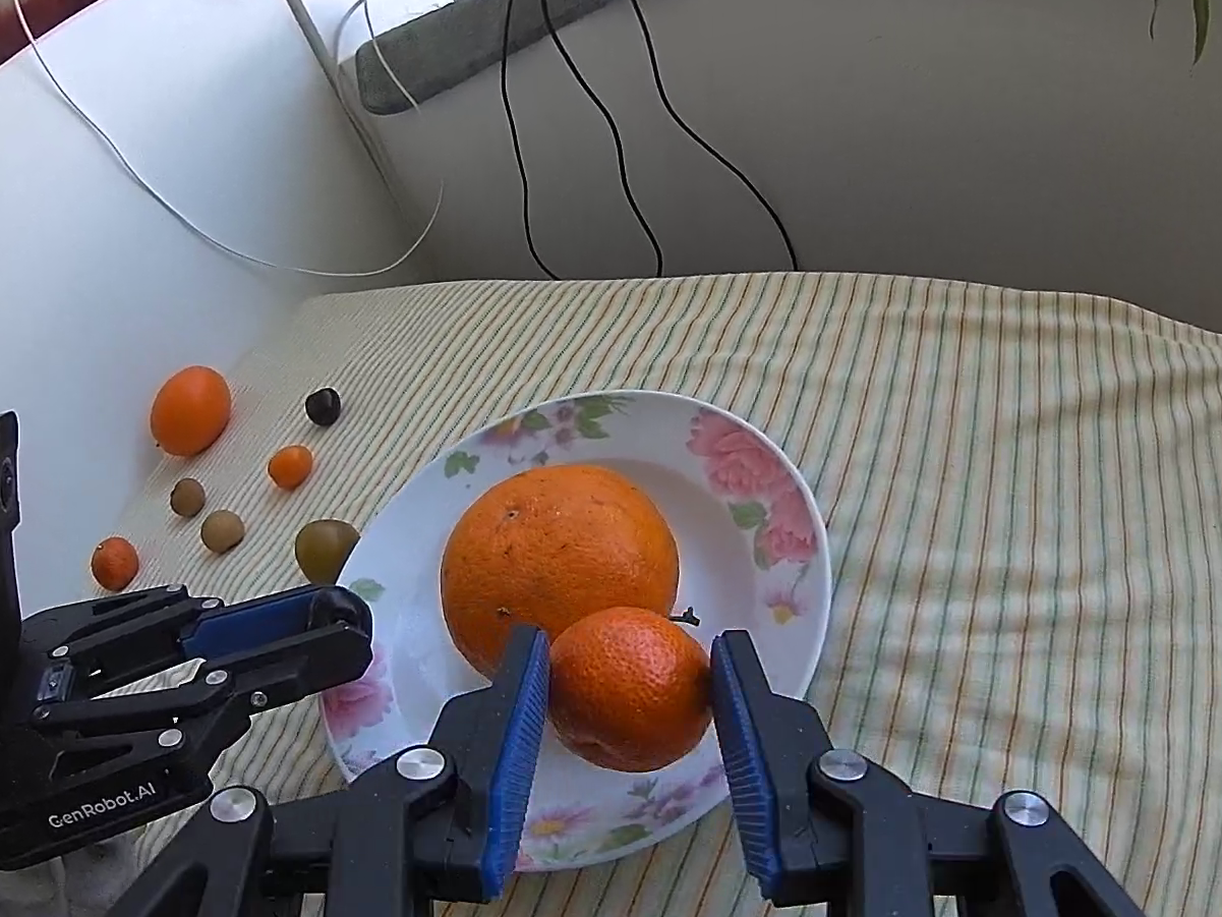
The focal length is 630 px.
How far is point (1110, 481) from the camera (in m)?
0.18
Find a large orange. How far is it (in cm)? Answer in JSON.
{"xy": [559, 545], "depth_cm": 16.2}
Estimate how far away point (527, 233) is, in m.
0.54
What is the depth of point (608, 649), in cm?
11.6
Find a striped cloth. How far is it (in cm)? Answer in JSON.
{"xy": [1129, 567], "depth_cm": 16.0}
